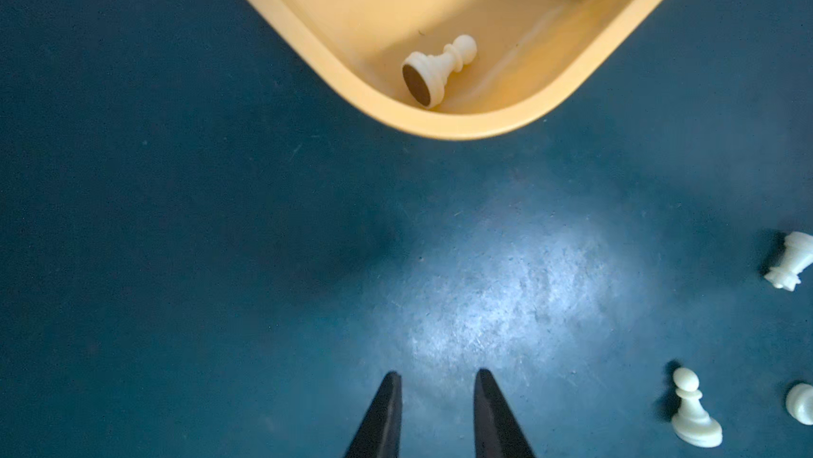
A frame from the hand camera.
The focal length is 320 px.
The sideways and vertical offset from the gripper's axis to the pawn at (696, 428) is 13.5 cm right and 7.9 cm down.
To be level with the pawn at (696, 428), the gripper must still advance 3.9 cm.
